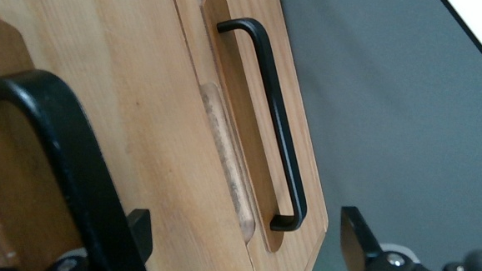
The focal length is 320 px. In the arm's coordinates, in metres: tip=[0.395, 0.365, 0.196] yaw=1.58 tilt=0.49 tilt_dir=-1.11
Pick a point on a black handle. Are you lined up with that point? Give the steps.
Black handle: pixel (282, 223)
Going straight down, the gripper lands at: (343, 89)
Gap right in the picture ≈ -0.016 m
Gap up in the picture ≈ -0.078 m
Picture right, in the arm's axes = (cos(yaw), sin(yaw)) = (cos(1.58), sin(1.58)) = (-0.009, 1.000)
Picture up, in the arm's axes = (-sin(yaw), cos(yaw)) = (-1.000, -0.009)
Move = gap right * picture right + gap up * picture up = -0.016 * (-0.009, 1.000) + (-0.078) * (-1.000, -0.009) = (0.078, -0.015) m
Goal = tip + move = (0.395, 0.365) + (0.078, -0.015) = (0.473, 0.350) m
Length of the move = sqrt(0.078^2 + (-0.015)^2) = 0.079 m
Lined up (within 0.02 m)? 0.079 >= 0.02, so no
